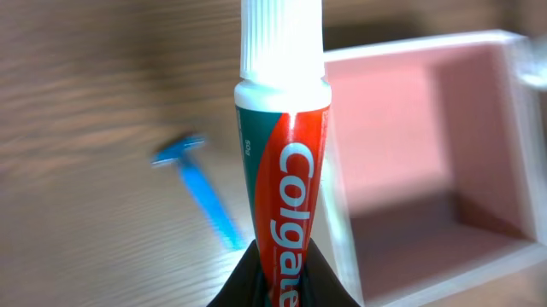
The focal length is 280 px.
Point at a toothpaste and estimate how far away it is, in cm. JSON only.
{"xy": [282, 90], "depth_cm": 5.3}
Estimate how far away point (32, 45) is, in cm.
22.5
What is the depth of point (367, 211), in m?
0.298
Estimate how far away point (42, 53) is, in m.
0.227
